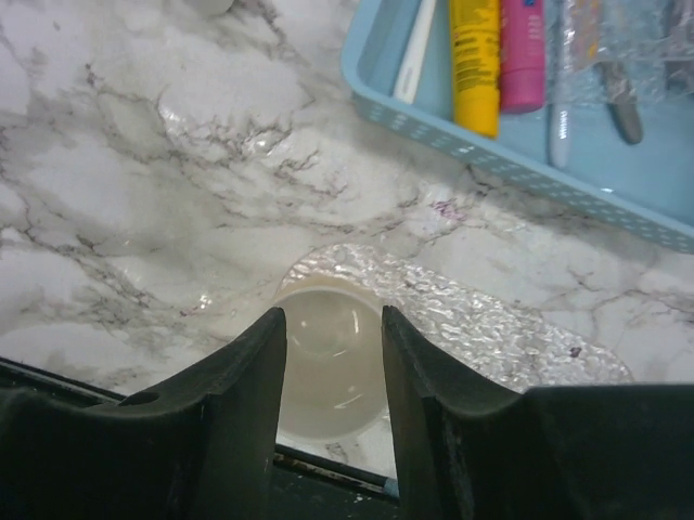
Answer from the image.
1. If something struck the pink tube on its right as seen in the photo, would the pink tube move toward the edge or the middle of the frame? Answer in JSON.
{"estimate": "the middle"}
2. Sharing only one half of the picture, left or right, which half would mostly leave out the blue perforated plastic basket at <637, 189>? Answer in JSON.
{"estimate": "left"}
